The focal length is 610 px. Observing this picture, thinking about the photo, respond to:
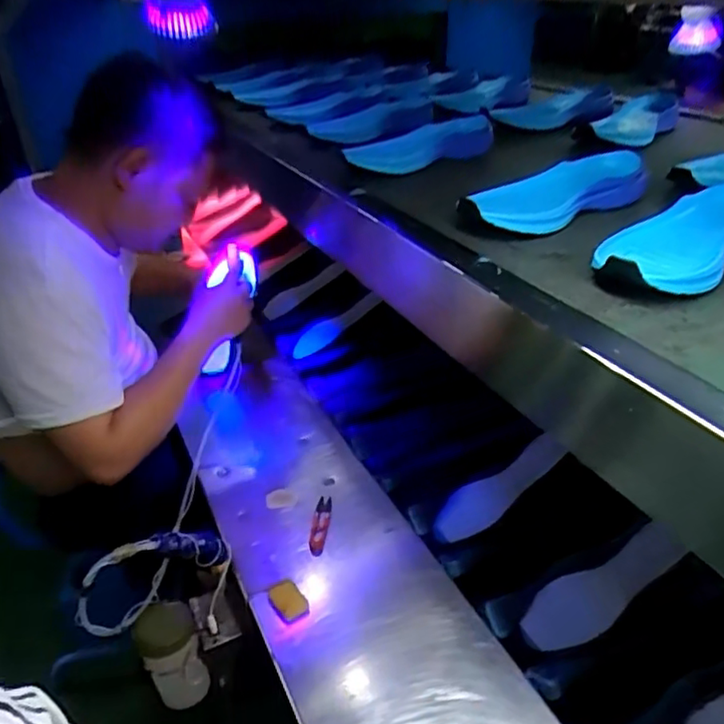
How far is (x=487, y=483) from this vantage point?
0.94 meters

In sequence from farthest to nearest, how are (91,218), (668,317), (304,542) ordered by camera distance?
(91,218), (304,542), (668,317)

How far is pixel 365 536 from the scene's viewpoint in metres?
0.87

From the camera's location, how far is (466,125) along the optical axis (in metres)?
0.93

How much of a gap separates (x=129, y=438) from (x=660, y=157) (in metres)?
0.95

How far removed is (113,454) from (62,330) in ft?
0.64

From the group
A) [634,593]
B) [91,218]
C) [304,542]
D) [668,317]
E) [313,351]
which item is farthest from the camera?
[313,351]

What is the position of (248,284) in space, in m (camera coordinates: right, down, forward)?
(-0.195, -0.134, 1.058)

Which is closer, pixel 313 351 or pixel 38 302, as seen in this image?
pixel 38 302

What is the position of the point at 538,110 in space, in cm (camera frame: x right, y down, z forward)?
(31.9, -45.4, 111.0)

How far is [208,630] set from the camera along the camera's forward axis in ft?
2.61

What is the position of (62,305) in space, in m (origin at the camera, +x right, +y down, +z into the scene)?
(-0.415, -0.078, 0.852)

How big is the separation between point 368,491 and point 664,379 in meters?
0.60

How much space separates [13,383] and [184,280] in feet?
1.69

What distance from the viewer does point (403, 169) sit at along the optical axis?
2.876ft

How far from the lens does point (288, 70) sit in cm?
152.5

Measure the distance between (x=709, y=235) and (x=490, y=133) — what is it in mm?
448

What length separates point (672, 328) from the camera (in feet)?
1.56

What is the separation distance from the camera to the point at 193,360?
97.3cm

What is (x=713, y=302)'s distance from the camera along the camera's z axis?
0.51m

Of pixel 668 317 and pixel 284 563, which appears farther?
pixel 284 563

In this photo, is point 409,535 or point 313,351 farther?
point 313,351

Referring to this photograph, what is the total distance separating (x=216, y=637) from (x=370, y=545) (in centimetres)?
23.3
